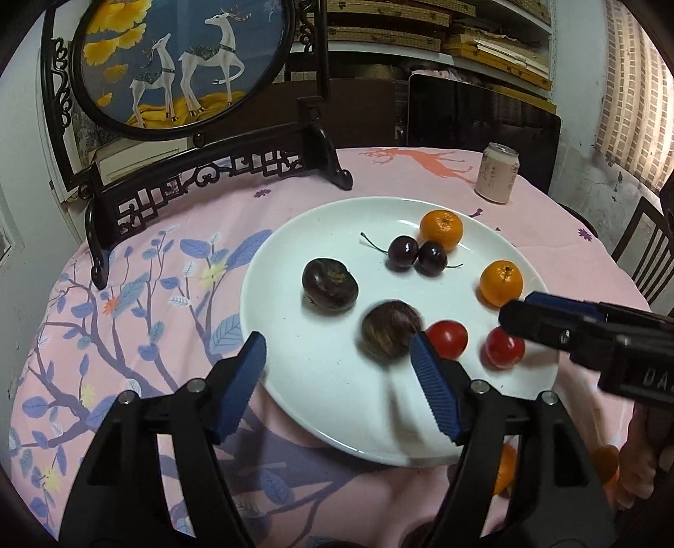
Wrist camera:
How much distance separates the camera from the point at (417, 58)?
The camera is 84.4cm from the point at (417, 58).
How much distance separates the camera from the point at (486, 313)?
The camera is 19.4cm from the point at (486, 313).
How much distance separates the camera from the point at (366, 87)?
The camera is 86.7cm from the point at (366, 87).
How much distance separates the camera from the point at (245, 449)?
The camera is 12.2cm from the point at (245, 449).
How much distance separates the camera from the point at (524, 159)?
The camera is 108.7cm from the point at (524, 159).
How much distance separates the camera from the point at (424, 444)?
The camera is 11.4cm from the point at (424, 444).
